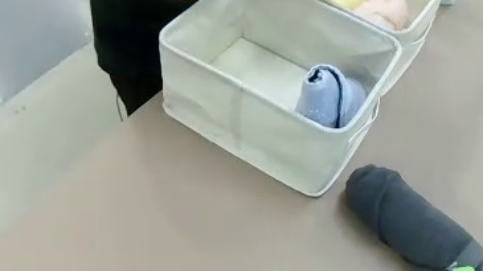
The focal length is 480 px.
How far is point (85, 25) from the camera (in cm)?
208.3
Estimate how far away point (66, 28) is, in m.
2.067
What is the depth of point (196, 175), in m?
0.655
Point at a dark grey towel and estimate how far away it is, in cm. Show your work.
Position in the image: (430, 241)
Edges: (395, 249), (431, 205)
Apparent span = sqrt((431 - 395)^2 + (249 - 205)^2) = 57 px
Physical span: about 7.2 cm
Depth = focal length * physical span / apparent span = 480 * 7.2 / 57 = 60.6 cm
